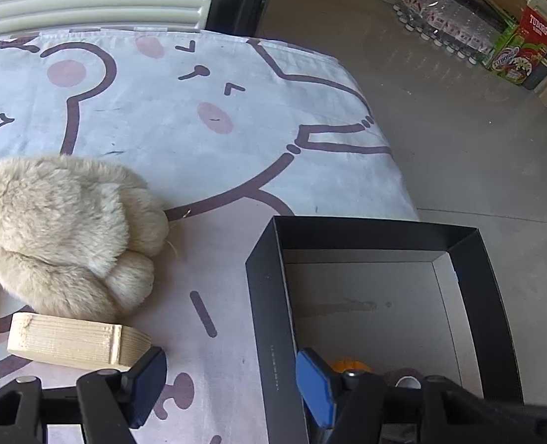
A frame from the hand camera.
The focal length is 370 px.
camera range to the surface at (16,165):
19.6 centimeters
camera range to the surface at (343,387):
9.8 centimeters
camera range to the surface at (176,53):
39.1 centimeters
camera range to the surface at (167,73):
37.3 centimeters
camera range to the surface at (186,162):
31.7 centimeters
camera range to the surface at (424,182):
69.2 centimeters
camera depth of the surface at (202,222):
28.9 centimeters
